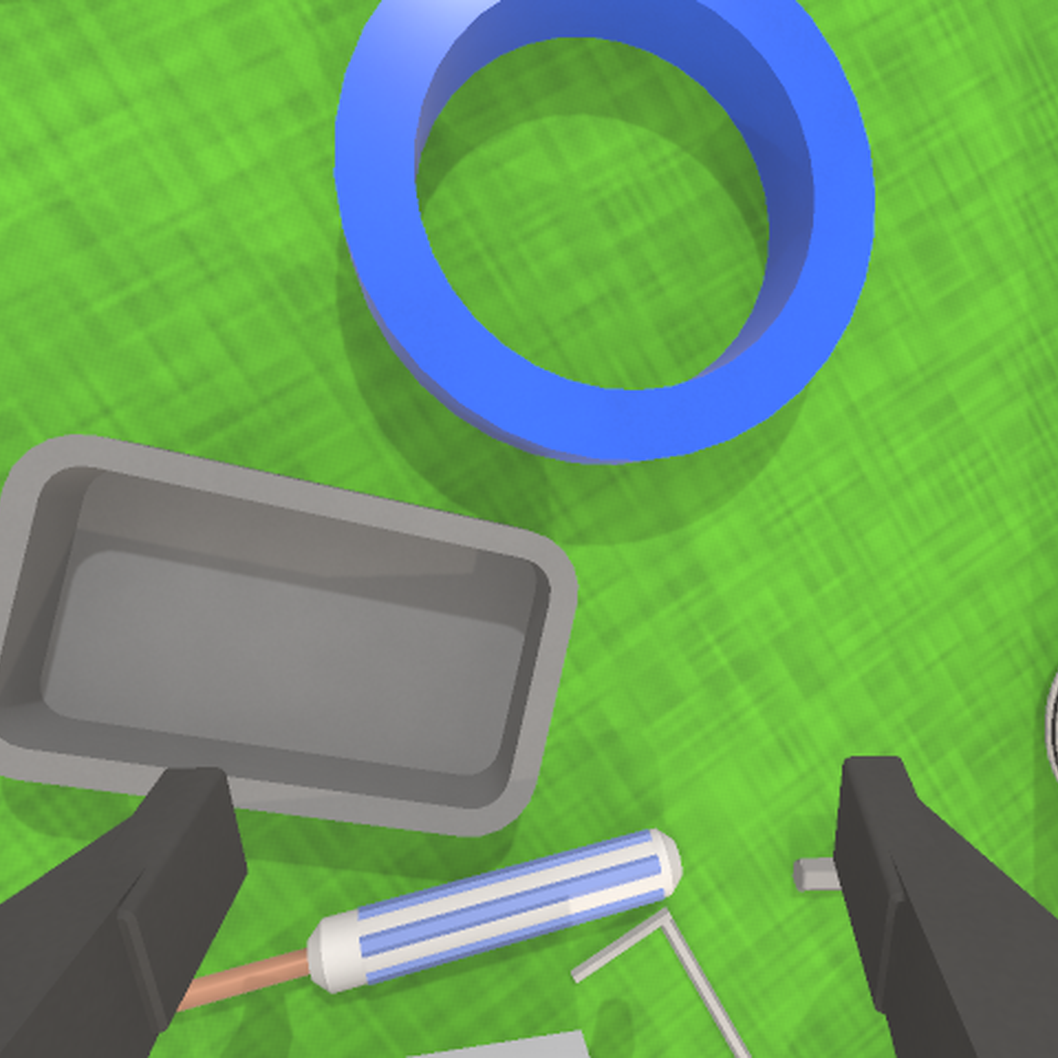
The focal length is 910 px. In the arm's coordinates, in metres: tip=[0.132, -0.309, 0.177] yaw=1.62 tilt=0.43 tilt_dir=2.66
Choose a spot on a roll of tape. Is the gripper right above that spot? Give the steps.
Roll of tape: at (785, 146)
Where the gripper would land: (481, 660)
Error right in the image ≈ 0.061 m
Error up in the image ≈ 0.105 m
Image right, in the arm's axes = (cos(yaw), sin(yaw)) = (cos(1.62), sin(1.62)) = (-0.049, 0.999)
Image up, in the arm's axes = (-sin(yaw), cos(yaw)) = (-0.999, -0.049)
Move = error right × image right + error up × image up = 0.061 × (-0.049, 0.999) + 0.105 × (-0.999, -0.049) = (-0.108, 0.056) m
Target = tip + move = (0.132, -0.309) + (-0.108, 0.056) = (0.024, -0.253) m
Length of the move = √((-0.108)² + 0.056²) = 0.122 m
Lined up (within 0.02 m)? 0.122 ≥ 0.02, so no
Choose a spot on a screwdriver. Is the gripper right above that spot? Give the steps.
Screwdriver: at (463, 918)
Where the gripper would land: (481, 660)
Error right in the image ≈ -0.004 m
Error up in the image ≈ -0.048 m
Image right, in the arm's axes = (cos(yaw), sin(yaw)) = (cos(1.62), sin(1.62)) = (-0.049, 0.999)
Image up, in the arm's axes = (-sin(yaw), cos(yaw)) = (-0.999, -0.049)
Move = error right × image right + error up × image up = -0.004 × (-0.049, 0.999) + (-0.048) × (-0.999, -0.049) = (0.048, -0.002) m
Target = tip + move = (0.132, -0.309) + (0.048, -0.002) = (0.180, -0.311) m
Length of the move = √(0.048² + (-0.002)²) = 0.048 m
Lined up (within 0.02 m)? 0.048 ≥ 0.02, so no
